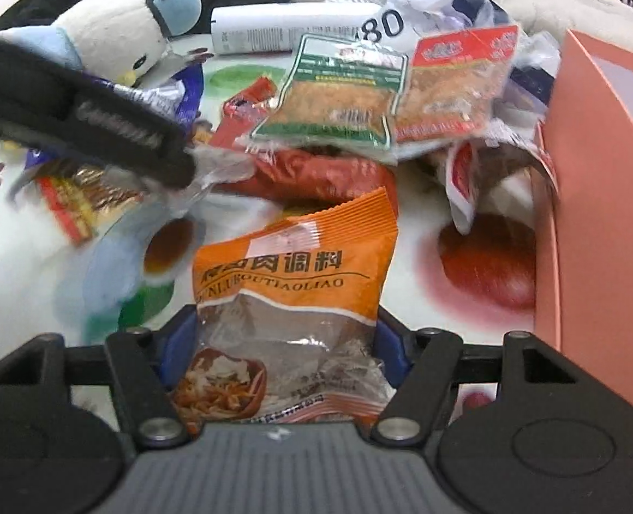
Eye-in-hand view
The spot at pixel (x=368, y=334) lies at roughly 12.6 centimeters from the camera.
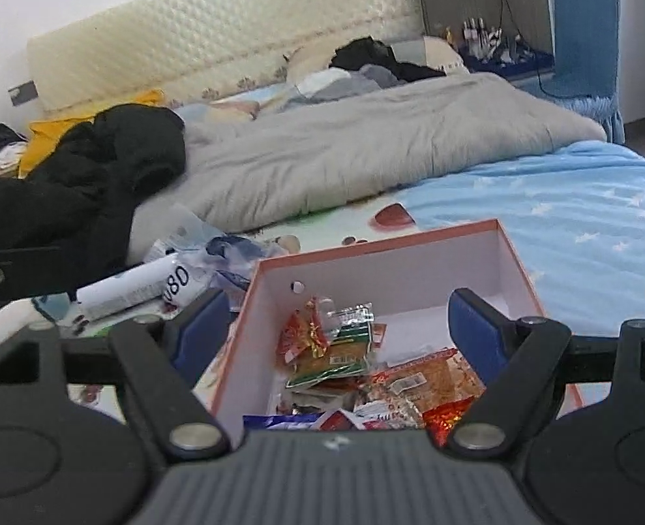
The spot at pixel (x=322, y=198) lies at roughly 91.3 centimeters from the camera.
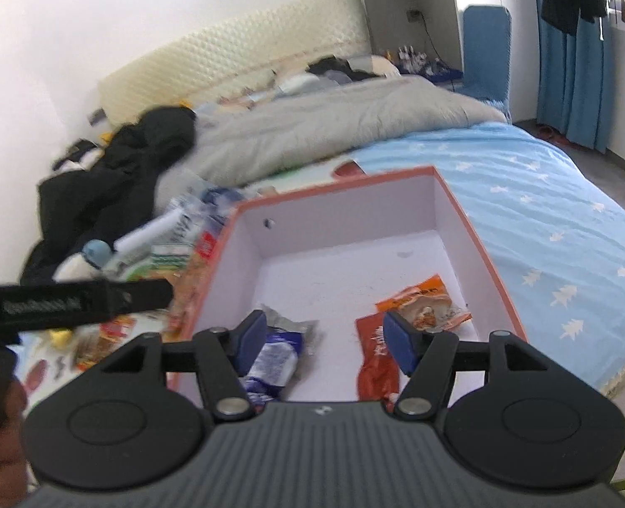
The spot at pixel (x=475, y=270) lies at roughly 30.0 centimeters from the camera.
